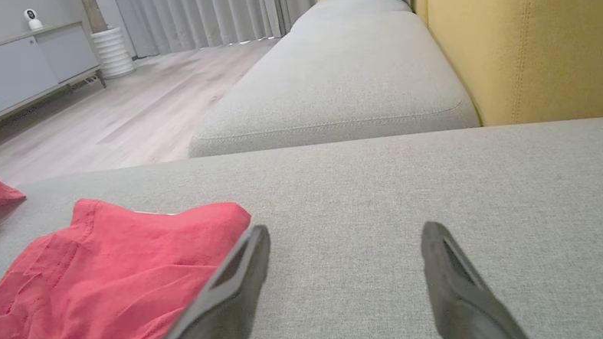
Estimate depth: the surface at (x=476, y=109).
About 69.5 centimetres
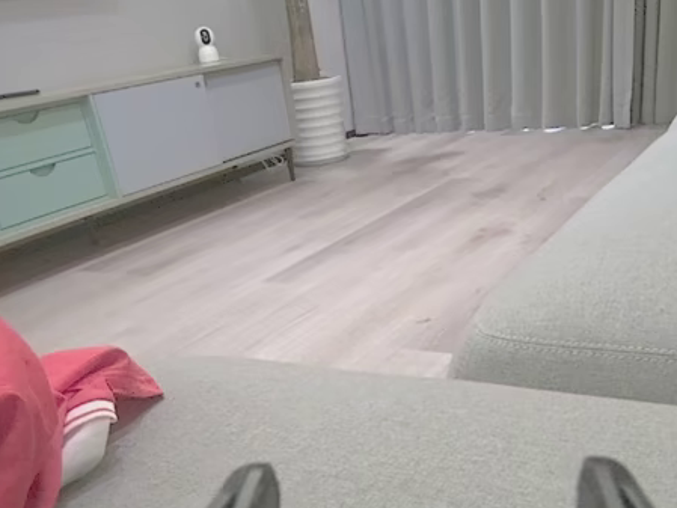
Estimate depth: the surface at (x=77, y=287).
About 230.7 centimetres
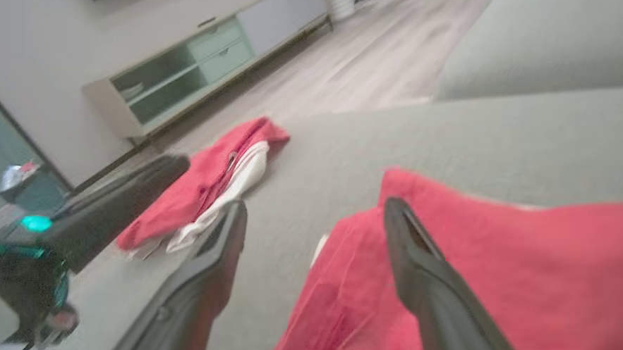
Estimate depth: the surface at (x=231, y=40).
About 237.1 centimetres
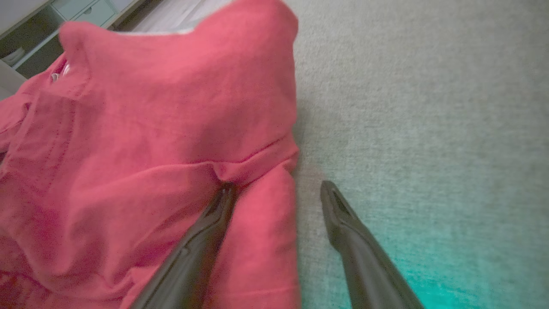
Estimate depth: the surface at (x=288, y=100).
About 9.7 centimetres
